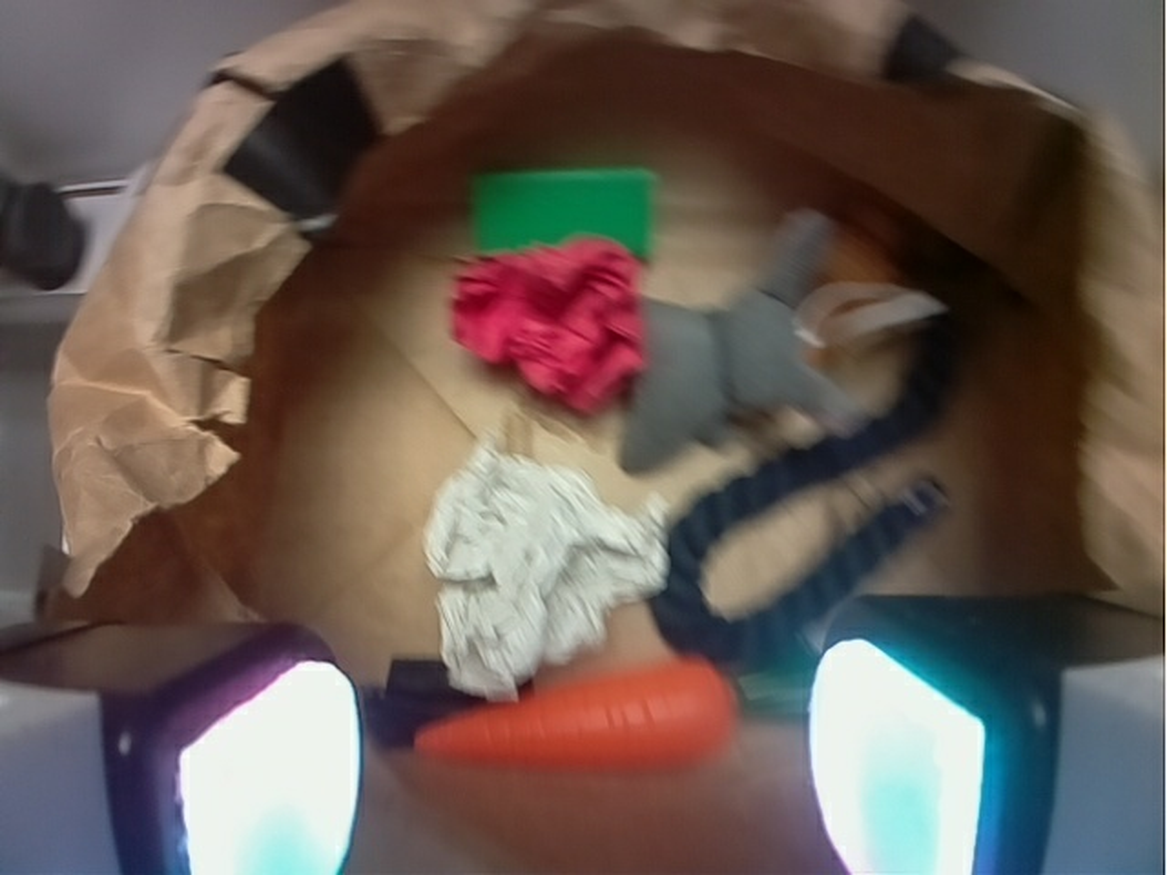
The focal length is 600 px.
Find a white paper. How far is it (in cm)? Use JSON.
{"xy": [529, 566], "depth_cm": 17.8}
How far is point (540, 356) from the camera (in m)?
0.190
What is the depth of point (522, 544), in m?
0.179
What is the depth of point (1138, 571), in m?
0.107
